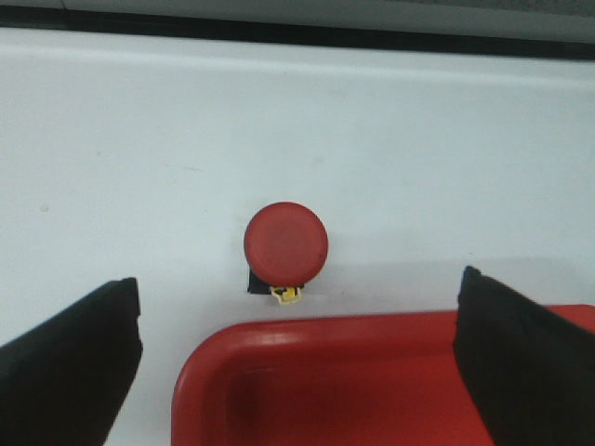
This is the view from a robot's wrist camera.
Question: Please identify which of the point at (96, 20) and the point at (200, 405) is nearest the camera. Reply in plain English.
Answer: Going with the point at (200, 405).

Question: What depth would a depth sensor at the camera report for the red button at pixel (285, 243)? Reply in plain English.
Answer: 8.2 inches, roughly.

Question: please estimate depth for the red tray at pixel (353, 327)
Reply in plain English.
Answer: Roughly 9.6 inches from the viewpoint.

Question: How far is the point at (96, 20) from the red button at pixel (285, 243)? Reply in plain English.
Answer: I'd say 8.4 inches.

Question: Give me the range from the camera to the point at (375, 413). Reply in plain English.
Answer: Around 10.3 inches.

Question: Can you tell how far the point at (469, 32) is from the camera? Reply in plain English.
Answer: Looks like 13.2 inches.

